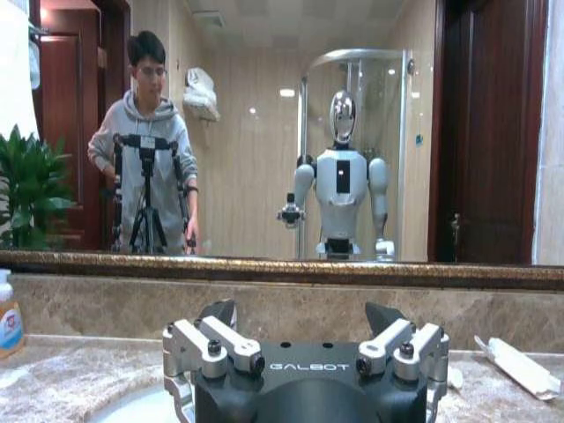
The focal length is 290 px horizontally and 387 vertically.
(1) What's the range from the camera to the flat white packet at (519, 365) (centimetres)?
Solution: ~33.1 centimetres
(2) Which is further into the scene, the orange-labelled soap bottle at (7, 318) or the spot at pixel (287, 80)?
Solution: The spot at pixel (287, 80)
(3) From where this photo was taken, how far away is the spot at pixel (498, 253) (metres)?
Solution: ~1.486 metres
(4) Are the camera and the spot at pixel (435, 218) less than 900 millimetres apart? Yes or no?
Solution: No
